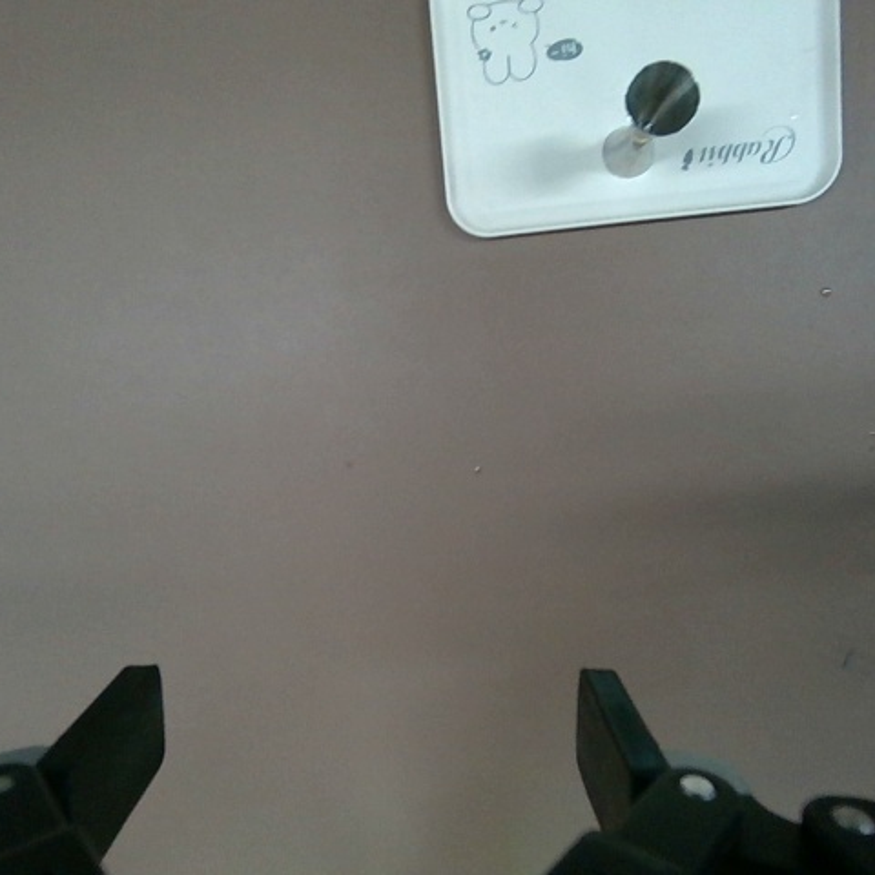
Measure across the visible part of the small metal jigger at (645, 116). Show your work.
Physical size ≈ 3.5 cm
Endpoints: (625, 99), (666, 135)
Size in pixels = sqrt((666 - 625)^2 + (135 - 99)^2) = 55 px
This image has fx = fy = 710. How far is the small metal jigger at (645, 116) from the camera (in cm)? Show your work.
Depth = focal length * physical size / size in pixels = 710 * 3.5 / 55 = 45.2 cm
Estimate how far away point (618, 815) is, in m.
0.118
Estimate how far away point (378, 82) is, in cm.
57.6
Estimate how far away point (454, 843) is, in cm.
66.0
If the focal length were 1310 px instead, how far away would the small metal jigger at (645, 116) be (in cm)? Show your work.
Depth = focal length * physical size / size in pixels = 1310 * 3.5 / 55 = 83.4 cm
